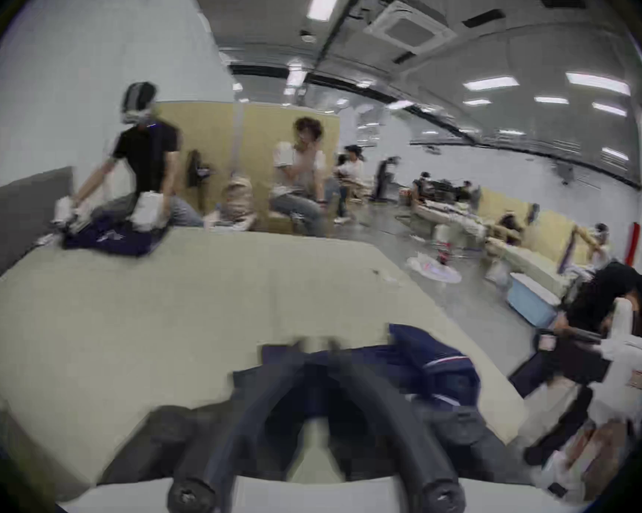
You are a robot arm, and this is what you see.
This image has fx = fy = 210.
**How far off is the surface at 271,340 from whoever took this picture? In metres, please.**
0.462 m

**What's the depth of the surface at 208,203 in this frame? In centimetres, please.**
179.8 cm

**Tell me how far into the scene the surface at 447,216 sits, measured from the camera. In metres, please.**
3.300 m

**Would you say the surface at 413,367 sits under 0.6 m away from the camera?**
yes

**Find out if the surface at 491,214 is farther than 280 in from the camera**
no

